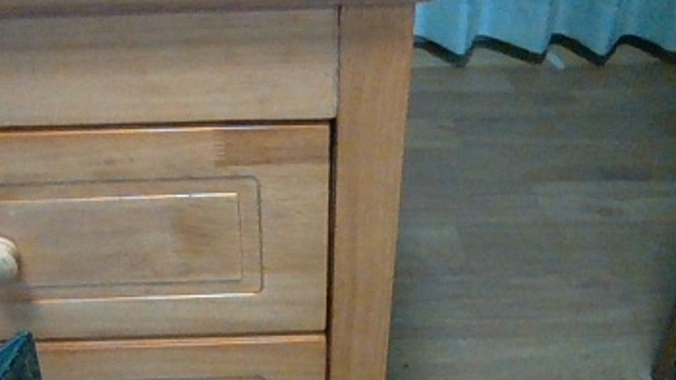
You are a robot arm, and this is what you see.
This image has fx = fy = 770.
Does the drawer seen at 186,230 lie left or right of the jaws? left
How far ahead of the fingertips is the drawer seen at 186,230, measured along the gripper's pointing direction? ~28.1 centimetres
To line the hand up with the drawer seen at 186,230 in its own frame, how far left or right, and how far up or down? 6.0 centimetres to the left, 16.9 centimetres down
